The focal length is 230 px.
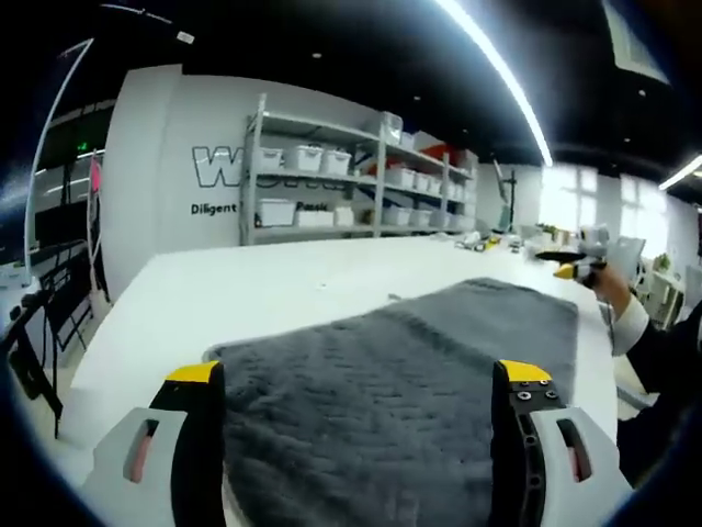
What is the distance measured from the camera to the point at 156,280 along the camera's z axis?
0.439 metres

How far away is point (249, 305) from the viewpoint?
0.380 meters

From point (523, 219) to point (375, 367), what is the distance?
633.8cm

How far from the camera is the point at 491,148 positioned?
14.063ft

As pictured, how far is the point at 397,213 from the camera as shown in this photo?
3.259 metres

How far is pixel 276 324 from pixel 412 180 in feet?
10.541

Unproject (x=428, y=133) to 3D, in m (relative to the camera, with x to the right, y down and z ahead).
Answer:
(1.475, -2.595, 4.037)

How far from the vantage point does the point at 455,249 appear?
1143mm

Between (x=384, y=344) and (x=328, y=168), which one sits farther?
(x=328, y=168)

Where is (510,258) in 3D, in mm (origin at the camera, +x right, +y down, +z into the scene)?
(801, -17, 1010)

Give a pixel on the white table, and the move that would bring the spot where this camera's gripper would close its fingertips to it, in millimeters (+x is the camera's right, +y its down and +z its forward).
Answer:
(253, 291), offset (-206, 10, 321)

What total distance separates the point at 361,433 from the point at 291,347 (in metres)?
0.144

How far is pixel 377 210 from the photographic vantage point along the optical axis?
107.87 inches

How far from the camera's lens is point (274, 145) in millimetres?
2380

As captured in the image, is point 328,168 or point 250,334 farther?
point 328,168

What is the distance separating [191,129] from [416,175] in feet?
9.890

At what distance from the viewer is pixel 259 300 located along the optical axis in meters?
0.408

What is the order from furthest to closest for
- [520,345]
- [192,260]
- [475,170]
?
1. [475,170]
2. [192,260]
3. [520,345]
